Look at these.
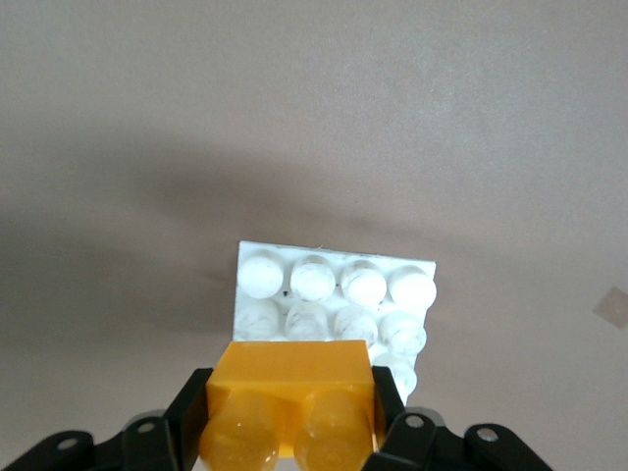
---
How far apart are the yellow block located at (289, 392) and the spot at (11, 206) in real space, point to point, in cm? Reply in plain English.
Close to 21.4 centimetres.

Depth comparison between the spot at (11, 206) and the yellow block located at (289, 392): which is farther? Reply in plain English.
That's the spot at (11, 206).

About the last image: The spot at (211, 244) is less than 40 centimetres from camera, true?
yes

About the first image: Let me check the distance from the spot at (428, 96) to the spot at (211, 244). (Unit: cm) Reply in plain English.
It's about 16.0 centimetres.

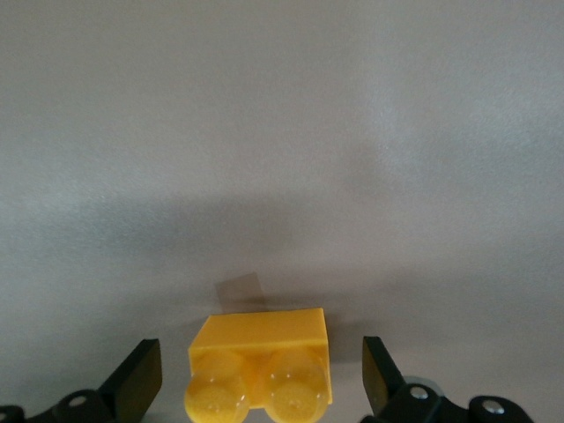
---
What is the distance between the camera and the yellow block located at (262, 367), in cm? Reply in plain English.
Looks like 15.4 centimetres.

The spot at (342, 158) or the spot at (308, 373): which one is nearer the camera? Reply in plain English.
Going with the spot at (308, 373).

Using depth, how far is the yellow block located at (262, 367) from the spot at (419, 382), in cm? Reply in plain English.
Around 9.4 centimetres.

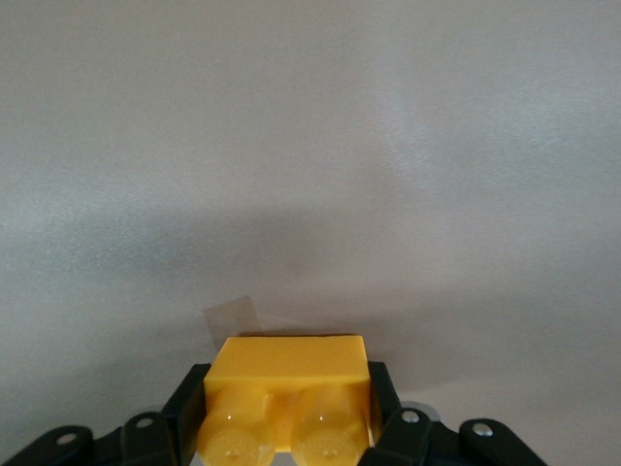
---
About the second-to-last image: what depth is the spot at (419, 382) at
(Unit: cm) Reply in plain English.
I'd estimate 18.7 centimetres.

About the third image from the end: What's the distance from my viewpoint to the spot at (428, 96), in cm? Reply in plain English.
22.3 centimetres.

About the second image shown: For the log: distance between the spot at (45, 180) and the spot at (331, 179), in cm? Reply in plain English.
approx 15.4 centimetres

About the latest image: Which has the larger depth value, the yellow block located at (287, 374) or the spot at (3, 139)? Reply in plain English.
The spot at (3, 139) is further away.

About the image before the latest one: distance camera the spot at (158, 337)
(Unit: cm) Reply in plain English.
19.0 centimetres, roughly.

